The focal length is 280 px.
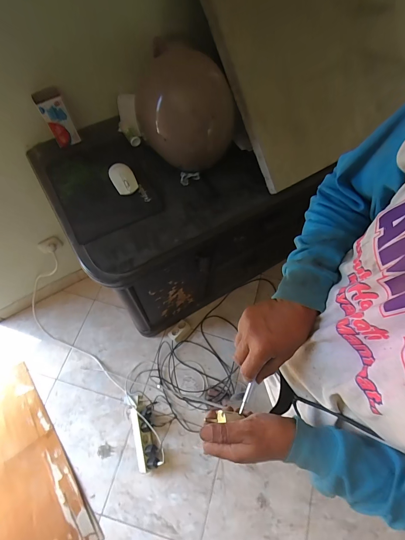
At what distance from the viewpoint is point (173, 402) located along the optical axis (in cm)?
128.2

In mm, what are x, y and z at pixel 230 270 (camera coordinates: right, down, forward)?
(127, 1, 1276)

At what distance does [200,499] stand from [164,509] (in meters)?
0.15

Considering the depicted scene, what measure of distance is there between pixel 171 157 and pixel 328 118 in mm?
578

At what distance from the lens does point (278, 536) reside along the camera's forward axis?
110.2cm

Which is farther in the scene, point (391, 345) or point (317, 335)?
point (317, 335)

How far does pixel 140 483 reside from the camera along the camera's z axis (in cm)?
115.1

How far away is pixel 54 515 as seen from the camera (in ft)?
3.55

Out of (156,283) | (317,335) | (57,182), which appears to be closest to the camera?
(317,335)

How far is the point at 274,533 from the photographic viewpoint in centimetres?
110.7

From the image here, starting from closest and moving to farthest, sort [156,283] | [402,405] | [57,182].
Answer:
[402,405], [57,182], [156,283]

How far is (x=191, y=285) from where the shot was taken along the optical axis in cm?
113.8

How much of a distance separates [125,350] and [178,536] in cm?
75.7

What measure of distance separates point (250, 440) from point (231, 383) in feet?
3.34

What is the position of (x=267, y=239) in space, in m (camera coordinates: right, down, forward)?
(0.273, -0.128, 1.175)

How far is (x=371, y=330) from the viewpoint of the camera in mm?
282

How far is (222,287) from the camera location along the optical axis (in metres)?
1.41

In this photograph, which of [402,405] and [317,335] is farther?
[317,335]

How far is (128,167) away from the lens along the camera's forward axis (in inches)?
29.30

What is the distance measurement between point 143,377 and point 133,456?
0.31m

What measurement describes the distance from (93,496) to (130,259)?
107.7cm

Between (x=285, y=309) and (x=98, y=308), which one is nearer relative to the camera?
(x=285, y=309)

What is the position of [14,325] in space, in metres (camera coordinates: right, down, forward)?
(-0.966, 0.285, 1.432)
